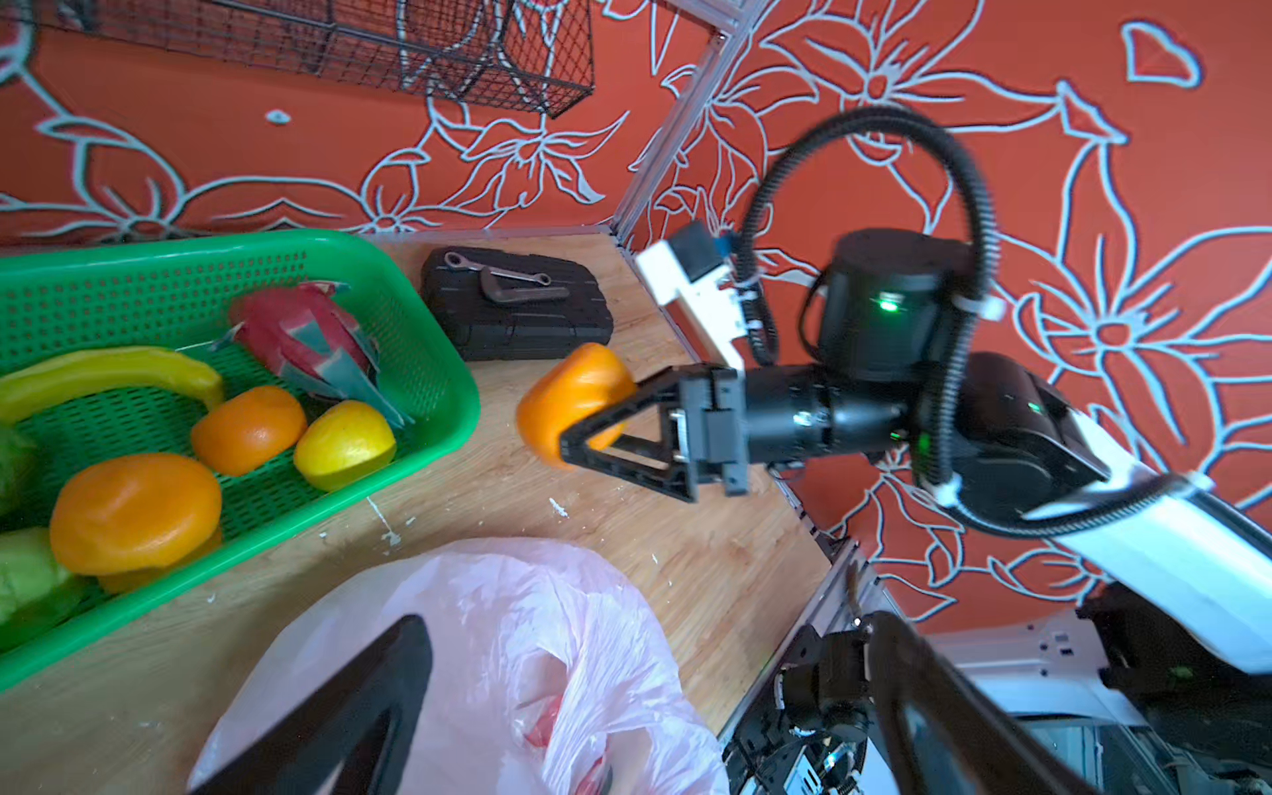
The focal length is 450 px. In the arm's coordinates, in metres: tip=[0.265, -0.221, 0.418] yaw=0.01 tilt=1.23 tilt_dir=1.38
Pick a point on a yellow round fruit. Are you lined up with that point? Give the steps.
Yellow round fruit: at (346, 445)
Spot straight below the gripper: (396, 760)
Offset right in the picture: about -0.114 m
Offset up in the picture: about 0.194 m
Picture right, in the arm's axes = (cos(yaw), sin(yaw)) = (cos(0.01), sin(0.01)) = (1.000, 0.010)
Picture up, in the arm's axes = (-sin(yaw), cos(yaw)) = (-0.010, 1.000)
Move = offset right * picture right + offset up * picture up = -0.114 * (1.000, 0.010) + 0.194 * (-0.010, 1.000) = (-0.116, 0.193) m
New position = tip + move = (0.265, -0.221) + (-0.116, 0.193) = (0.149, -0.028) m
Distance to move = sqrt((-0.116)^2 + 0.193^2) = 0.225 m
Lined up (within 0.02 m)? 0.225 >= 0.02, so no
